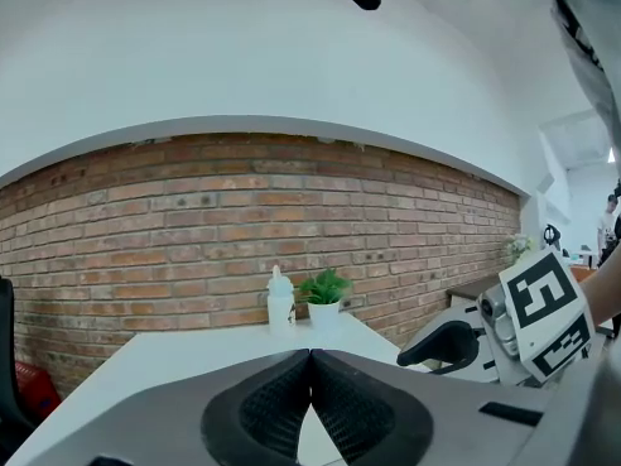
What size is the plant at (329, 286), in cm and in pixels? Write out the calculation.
Real span ≈ 14.1 cm
Opposite edges: (305, 298), (345, 279)
Span in the image = √((345 − 305)² + (298 − 279)²) = 44 px
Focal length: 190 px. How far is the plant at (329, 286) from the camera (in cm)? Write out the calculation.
Distance from the camera = focal length × real span / span in the image = 190 × 14.1 / 44 = 60.9 cm
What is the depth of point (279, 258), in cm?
67.8
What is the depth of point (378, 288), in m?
0.800
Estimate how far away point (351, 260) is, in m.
0.756
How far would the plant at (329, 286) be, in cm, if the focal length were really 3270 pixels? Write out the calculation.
Distance from the camera = focal length × real span / span in the image = 3270 × 14.1 / 44 = 1047.9 cm
